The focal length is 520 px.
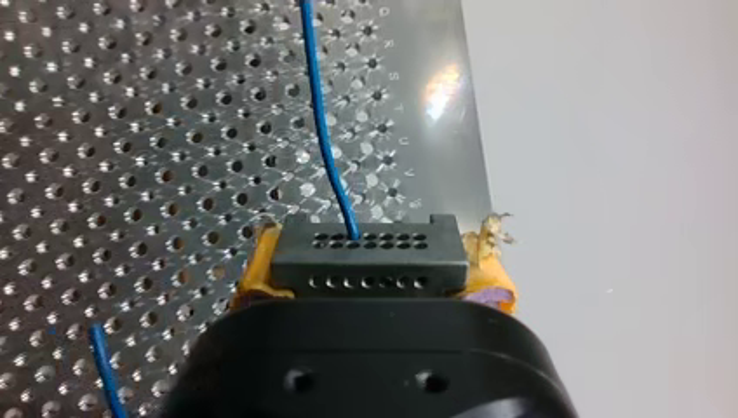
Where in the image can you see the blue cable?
[322, 131]

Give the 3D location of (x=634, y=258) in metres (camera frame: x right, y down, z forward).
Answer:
(0.190, 0.025, 0.380)

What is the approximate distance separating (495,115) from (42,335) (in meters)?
0.312

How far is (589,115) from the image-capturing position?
1.213 feet

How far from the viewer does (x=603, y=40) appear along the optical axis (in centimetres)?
36.8

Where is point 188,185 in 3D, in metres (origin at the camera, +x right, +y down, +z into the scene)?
(-0.108, -0.022, 0.311)

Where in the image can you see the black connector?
(366,258)

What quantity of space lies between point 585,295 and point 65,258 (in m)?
0.339

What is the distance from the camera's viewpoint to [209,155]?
31.4cm

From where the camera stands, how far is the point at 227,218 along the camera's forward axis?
31.1 cm

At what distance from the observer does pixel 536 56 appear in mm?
365

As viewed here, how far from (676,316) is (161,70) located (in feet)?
1.284

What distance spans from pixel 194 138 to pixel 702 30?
1.183ft

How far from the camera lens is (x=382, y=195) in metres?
0.335

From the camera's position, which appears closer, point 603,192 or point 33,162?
point 33,162

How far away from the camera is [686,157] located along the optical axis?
37.6 centimetres

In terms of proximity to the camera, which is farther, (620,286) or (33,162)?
(620,286)

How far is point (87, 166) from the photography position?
0.305 meters
